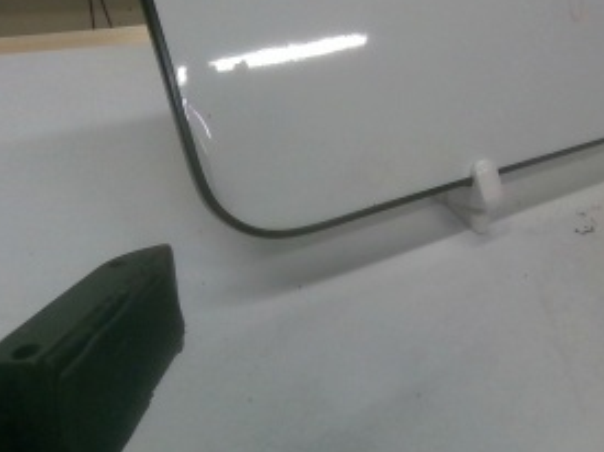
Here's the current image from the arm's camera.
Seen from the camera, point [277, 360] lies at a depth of 17.2 cm.
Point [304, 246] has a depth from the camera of 21.4 cm.
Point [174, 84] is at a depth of 17.0 cm.
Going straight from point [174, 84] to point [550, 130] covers 17.7 cm.
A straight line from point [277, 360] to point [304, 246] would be 5.9 cm long.
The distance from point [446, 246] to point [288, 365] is 9.4 cm.
